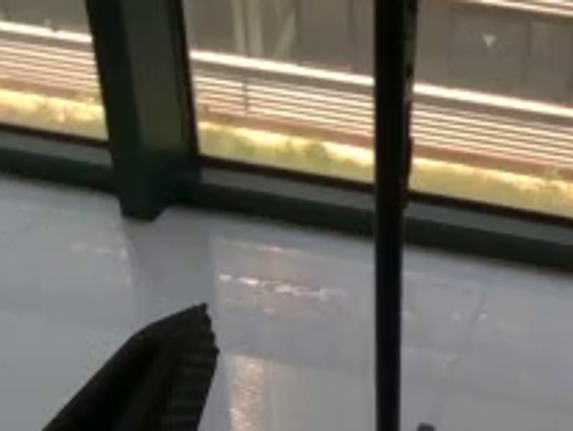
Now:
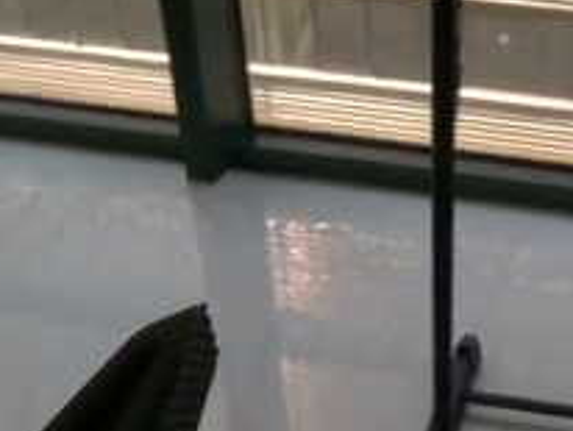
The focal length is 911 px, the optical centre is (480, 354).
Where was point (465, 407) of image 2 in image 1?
out of view
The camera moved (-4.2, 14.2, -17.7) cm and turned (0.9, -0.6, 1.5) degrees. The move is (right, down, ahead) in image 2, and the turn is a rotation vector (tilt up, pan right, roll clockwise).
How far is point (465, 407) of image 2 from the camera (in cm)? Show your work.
Match in image 1: out of view, so can't triangulate
Depth by eye ≈ 128.1 cm
